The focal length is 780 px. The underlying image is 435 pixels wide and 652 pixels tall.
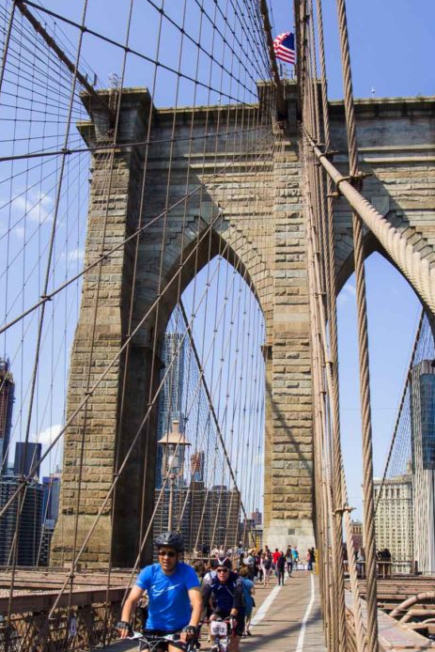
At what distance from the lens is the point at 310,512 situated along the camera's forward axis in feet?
50.7

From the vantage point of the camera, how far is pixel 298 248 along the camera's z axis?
663 inches

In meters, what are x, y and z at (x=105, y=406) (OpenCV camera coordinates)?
(-2.37, 1.70, 16.60)

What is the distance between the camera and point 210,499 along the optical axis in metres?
30.6

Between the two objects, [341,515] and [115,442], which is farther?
[115,442]

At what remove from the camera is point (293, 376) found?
1601 cm

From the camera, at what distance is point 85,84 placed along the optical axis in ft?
48.5

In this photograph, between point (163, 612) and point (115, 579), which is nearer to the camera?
point (163, 612)

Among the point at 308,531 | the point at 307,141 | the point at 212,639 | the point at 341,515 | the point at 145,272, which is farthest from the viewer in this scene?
the point at 145,272

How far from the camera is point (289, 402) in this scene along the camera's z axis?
52.1 ft

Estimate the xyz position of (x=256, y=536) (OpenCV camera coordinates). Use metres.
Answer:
(1.69, 9.00, 33.16)

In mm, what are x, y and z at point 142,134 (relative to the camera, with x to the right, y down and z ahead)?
(-1776, -4523, 18726)

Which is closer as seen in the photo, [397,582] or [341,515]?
[341,515]

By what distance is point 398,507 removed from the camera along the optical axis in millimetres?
63943

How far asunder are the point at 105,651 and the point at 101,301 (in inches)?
431

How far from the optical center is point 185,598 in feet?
11.4

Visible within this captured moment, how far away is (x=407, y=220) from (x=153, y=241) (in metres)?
5.85

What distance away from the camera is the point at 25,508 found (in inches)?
992

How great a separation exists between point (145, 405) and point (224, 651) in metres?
13.0

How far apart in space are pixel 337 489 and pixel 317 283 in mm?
4314

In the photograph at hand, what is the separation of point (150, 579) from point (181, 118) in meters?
17.1

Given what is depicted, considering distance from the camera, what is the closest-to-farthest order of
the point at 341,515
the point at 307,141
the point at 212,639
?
1. the point at 341,515
2. the point at 212,639
3. the point at 307,141

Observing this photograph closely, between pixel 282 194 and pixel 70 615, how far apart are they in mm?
12242
